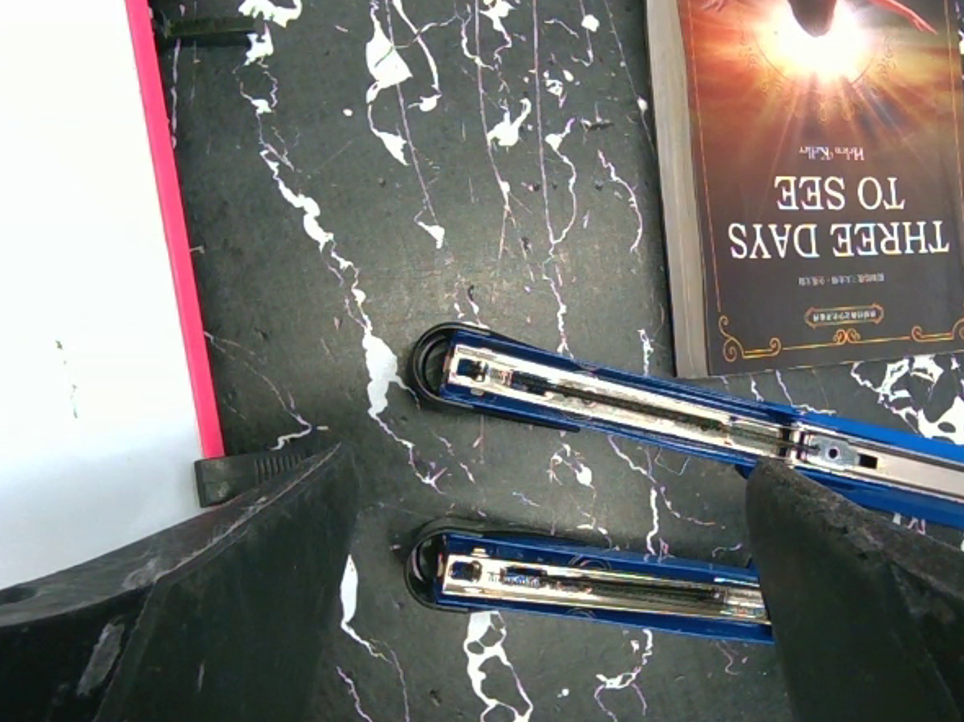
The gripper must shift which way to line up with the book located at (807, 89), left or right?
right
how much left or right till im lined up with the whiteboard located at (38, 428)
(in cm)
12.0 cm to the left
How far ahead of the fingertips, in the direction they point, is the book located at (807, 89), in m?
about 0.187 m
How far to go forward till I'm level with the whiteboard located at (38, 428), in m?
about 0.015 m
